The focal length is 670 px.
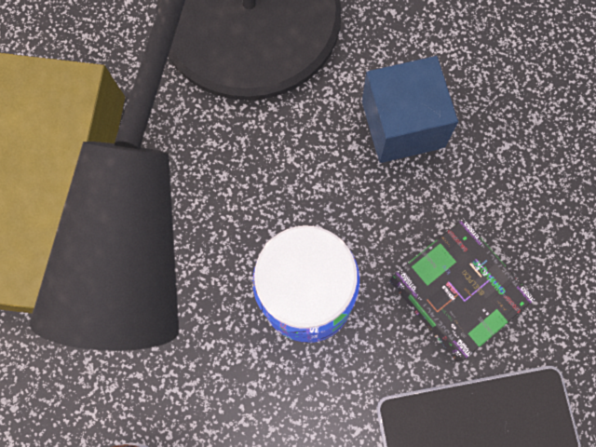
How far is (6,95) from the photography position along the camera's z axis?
518 millimetres

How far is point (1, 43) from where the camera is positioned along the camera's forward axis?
595 mm

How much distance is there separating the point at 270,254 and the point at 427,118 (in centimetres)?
16.9

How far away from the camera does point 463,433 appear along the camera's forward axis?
1.624 ft

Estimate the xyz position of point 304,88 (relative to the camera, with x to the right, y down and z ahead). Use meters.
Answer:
(0.006, -0.116, 0.576)

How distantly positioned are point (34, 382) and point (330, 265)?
258 millimetres

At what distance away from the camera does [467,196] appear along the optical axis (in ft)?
1.799

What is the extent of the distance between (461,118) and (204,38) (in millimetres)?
229

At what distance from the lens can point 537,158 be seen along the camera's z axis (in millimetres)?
555

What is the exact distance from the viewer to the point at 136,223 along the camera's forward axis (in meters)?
0.312

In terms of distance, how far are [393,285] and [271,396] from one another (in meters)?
0.128

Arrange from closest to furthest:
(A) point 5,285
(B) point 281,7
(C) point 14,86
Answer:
(A) point 5,285 → (C) point 14,86 → (B) point 281,7

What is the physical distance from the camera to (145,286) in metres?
0.315

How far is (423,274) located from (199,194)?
0.636ft

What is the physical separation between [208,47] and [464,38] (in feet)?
0.733

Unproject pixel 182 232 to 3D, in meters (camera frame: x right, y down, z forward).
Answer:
(-0.093, 0.007, 0.548)

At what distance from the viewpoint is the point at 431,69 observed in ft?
1.689

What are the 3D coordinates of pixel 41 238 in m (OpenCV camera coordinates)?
(-0.184, 0.011, 0.489)

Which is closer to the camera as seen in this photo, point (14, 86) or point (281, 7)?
point (14, 86)

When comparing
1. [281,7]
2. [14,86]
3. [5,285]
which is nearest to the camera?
[5,285]

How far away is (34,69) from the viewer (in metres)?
0.522

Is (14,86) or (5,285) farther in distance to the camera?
(14,86)
